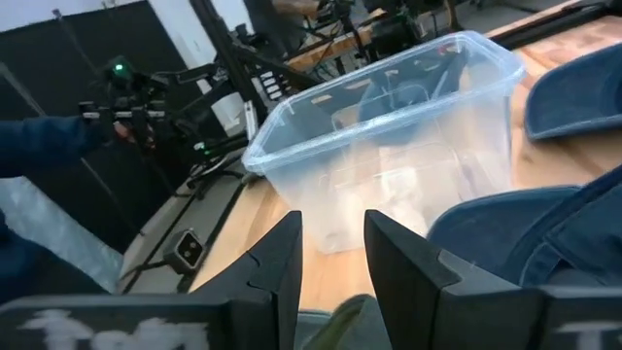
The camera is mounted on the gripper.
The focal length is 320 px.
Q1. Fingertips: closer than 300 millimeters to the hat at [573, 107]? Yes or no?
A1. No

